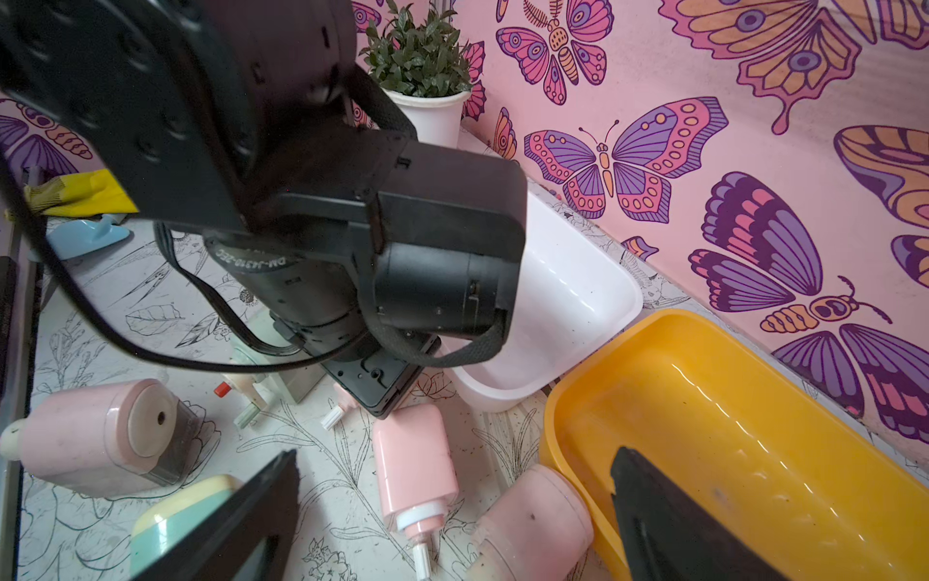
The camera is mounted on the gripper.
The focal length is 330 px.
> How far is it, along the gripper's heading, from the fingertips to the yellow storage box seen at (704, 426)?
0.187 metres.
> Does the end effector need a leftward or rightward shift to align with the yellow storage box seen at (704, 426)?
Right.
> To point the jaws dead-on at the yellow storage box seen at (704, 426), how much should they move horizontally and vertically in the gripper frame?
Right 0.262 metres / down 0.192 metres.
